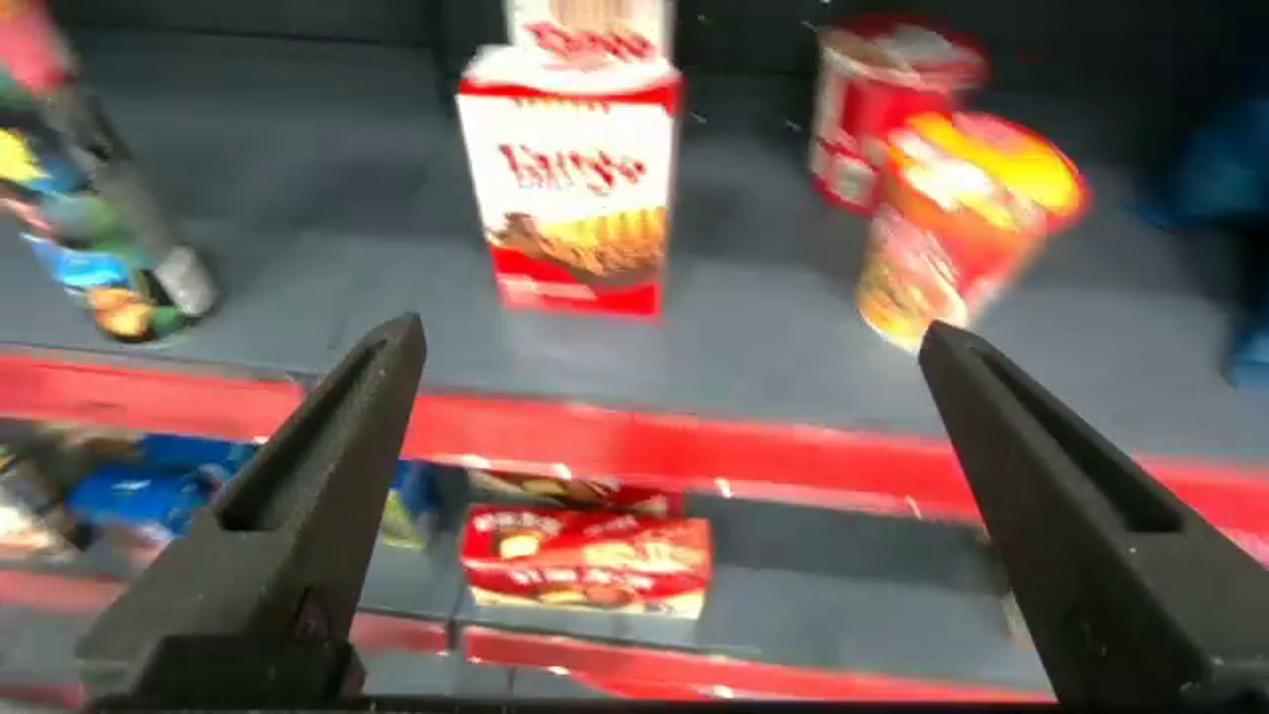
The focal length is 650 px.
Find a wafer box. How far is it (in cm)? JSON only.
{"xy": [572, 169], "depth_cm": 32.8}
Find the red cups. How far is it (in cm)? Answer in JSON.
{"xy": [962, 209], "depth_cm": 30.2}
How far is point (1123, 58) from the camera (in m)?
0.486
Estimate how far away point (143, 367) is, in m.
0.375
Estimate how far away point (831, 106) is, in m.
0.439
